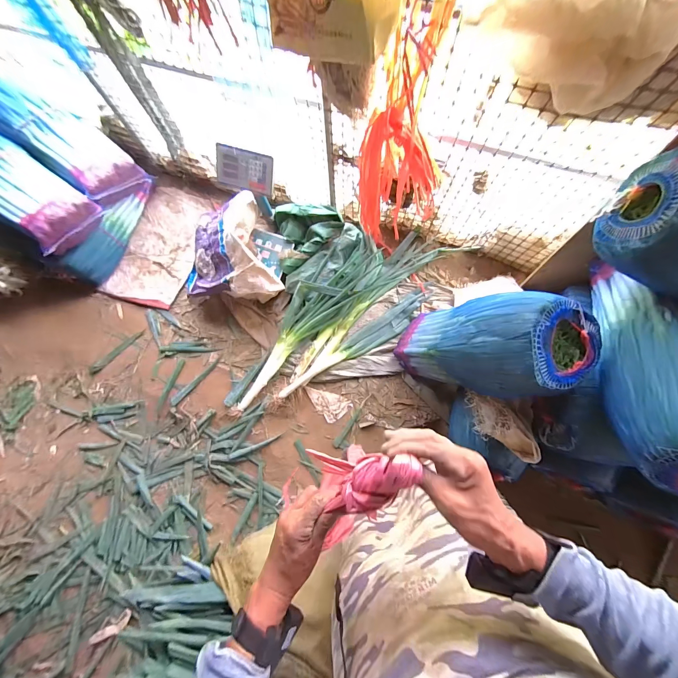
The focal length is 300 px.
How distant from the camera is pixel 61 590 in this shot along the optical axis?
1.159 metres

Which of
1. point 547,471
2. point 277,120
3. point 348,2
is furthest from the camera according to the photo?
point 547,471

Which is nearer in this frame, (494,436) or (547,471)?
(494,436)

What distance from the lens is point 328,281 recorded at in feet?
4.166

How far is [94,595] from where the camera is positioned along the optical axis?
1.151 meters

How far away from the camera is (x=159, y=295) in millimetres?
1396

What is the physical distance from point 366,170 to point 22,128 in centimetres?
133.6

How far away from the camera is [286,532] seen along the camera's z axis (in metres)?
0.376

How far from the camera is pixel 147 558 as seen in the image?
1.160 metres

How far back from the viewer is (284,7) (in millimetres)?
604

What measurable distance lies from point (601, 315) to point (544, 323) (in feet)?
1.012

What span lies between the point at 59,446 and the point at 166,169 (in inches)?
53.59

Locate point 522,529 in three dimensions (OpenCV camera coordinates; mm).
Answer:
(185, 192, 299)

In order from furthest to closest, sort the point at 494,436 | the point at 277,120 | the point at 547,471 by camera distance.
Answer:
the point at 547,471 → the point at 277,120 → the point at 494,436

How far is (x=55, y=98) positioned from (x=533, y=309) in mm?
2044

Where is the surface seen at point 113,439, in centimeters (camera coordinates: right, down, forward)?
(-97.2, 43.3, 127.9)

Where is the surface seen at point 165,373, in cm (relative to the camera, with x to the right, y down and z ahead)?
(-77.4, 15.2, 132.2)

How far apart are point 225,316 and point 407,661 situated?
1269 mm

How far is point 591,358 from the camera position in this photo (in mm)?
717

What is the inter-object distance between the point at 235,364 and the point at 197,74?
3.342ft

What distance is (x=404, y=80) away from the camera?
0.715 metres

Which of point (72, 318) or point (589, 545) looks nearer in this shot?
point (589, 545)

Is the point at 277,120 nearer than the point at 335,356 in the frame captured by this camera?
Yes
